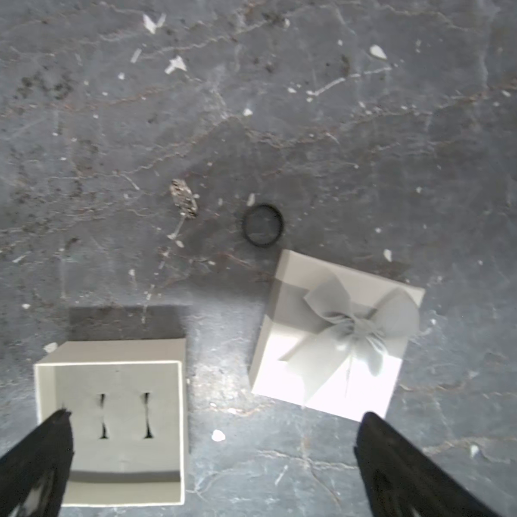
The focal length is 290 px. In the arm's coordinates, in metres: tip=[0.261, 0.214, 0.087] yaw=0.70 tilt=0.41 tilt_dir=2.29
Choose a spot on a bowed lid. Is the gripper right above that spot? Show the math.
Bowed lid: pixel (287, 376)
Going straight down, the gripper lands at: (222, 340)
Gap right in the picture ≈ 0.035 m
Gap up in the picture ≈ -0.011 m
Picture right, in the arm's axes = (cos(yaw), sin(yaw)) = (cos(0.70), sin(0.70)) = (0.765, 0.644)
Picture up, in the arm's axes = (-sin(yaw), cos(yaw)) = (-0.644, 0.765)
Move = gap right × picture right + gap up × picture up = 0.035 × (0.765, 0.644) + (-0.011) × (-0.644, 0.765) = (0.034, 0.014) m
Target = tip + move = (0.261, 0.214) + (0.034, 0.014) = (0.295, 0.228) m
Distance to move = √(0.034² + 0.014²) = 0.037 m
Lined up (within 0.02 m)? 0.037 ≥ 0.02, so no
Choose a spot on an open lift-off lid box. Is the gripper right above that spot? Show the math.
Open lift-off lid box: pixel (109, 351)
Going straight down, the gripper lands at: (222, 340)
Gap right in the picture ≈ -0.064 m
Gap up in the picture ≈ -0.003 m
Picture right, in the arm's axes = (cos(yaw), sin(yaw)) = (cos(0.70), sin(0.70)) = (0.765, 0.644)
Picture up, in the arm's axes = (-sin(yaw), cos(yaw)) = (-0.644, 0.765)
Move = gap right × picture right + gap up × picture up = -0.064 × (0.765, 0.644) + (-0.003) × (-0.644, 0.765) = (-0.047, -0.044) m
Target = tip + move = (0.261, 0.214) + (-0.047, -0.044) = (0.214, 0.170) m
Distance to move = √((-0.047)² + (-0.044)²) = 0.064 m
Lined up (within 0.02 m)? 0.064 ≥ 0.02, so no
